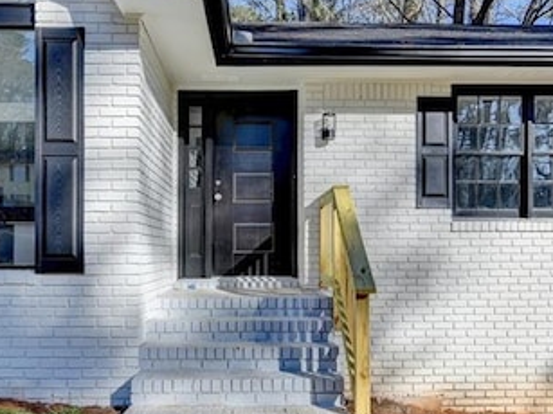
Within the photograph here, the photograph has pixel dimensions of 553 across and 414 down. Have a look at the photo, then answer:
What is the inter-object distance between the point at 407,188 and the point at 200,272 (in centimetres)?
236

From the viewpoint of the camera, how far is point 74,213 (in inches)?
196

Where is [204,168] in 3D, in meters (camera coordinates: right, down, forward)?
(-0.74, -0.41, 6.94)

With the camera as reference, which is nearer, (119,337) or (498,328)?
(119,337)

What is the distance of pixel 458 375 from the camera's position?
19.8ft

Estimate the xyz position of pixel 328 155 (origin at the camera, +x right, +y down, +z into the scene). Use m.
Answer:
(0.52, -0.50, 6.29)

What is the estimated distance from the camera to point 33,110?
5158 mm

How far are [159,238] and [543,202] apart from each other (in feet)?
12.1

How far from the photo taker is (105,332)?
496cm

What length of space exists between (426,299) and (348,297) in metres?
1.75

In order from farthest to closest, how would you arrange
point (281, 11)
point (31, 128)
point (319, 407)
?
point (281, 11) > point (31, 128) > point (319, 407)

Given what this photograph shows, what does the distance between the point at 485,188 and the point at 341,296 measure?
2.17 m

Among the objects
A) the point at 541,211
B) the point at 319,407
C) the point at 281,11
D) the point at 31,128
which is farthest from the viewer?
the point at 281,11

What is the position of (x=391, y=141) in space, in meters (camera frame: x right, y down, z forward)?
(1.12, -0.64, 6.22)

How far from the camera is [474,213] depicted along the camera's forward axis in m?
6.20

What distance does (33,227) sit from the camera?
5121 millimetres

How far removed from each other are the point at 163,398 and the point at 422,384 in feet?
8.79

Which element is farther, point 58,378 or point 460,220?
point 460,220

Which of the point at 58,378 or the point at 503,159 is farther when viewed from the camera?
the point at 503,159

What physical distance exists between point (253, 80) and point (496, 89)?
241 centimetres

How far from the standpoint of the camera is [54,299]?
4982mm

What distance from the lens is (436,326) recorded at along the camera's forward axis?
6091 mm

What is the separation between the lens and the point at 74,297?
196 inches
